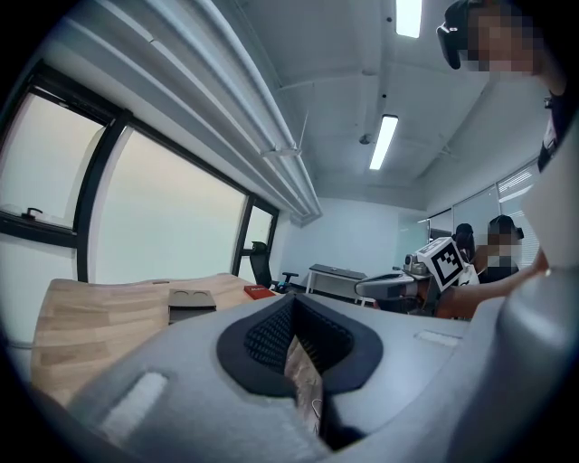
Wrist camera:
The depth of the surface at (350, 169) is 3.14 meters.
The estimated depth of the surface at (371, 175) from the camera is 3.15 meters.
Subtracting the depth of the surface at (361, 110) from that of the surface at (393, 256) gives 1.19 meters.
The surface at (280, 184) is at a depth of 2.01 meters.
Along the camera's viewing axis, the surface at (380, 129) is 1.35 meters out.
